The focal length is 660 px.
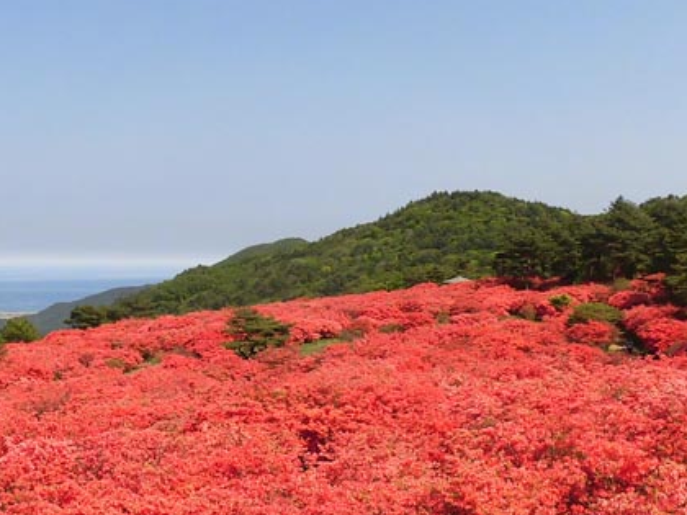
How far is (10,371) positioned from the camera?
98.4 ft

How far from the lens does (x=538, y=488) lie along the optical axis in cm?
1201

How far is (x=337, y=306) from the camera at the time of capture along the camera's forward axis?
4256 cm

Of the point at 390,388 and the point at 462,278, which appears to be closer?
the point at 390,388

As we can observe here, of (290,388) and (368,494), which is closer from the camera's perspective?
(368,494)

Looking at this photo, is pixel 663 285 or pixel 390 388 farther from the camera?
pixel 663 285

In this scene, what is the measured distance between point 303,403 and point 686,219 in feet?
142

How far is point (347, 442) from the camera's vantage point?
1609cm

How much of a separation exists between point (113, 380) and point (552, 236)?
124ft

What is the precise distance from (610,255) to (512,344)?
88.4 ft

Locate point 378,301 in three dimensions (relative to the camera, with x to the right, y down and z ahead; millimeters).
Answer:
(1971, 3043, 42740)

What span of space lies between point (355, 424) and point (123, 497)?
7.01 metres

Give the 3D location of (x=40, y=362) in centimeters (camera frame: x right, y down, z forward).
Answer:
(-1514, 530, 3130)

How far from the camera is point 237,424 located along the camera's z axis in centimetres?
1706

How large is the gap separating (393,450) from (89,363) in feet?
70.0

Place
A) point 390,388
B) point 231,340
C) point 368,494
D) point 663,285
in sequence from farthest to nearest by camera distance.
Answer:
point 663,285 > point 231,340 > point 390,388 > point 368,494

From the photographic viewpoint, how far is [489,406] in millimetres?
16869

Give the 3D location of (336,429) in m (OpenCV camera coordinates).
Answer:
(-0.29, 4.59, 17.27)

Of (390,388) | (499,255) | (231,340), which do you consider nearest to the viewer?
(390,388)

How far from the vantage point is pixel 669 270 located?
140 feet

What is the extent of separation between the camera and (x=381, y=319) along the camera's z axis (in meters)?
36.9

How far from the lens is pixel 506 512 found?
435 inches

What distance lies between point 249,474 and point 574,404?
7.88 metres
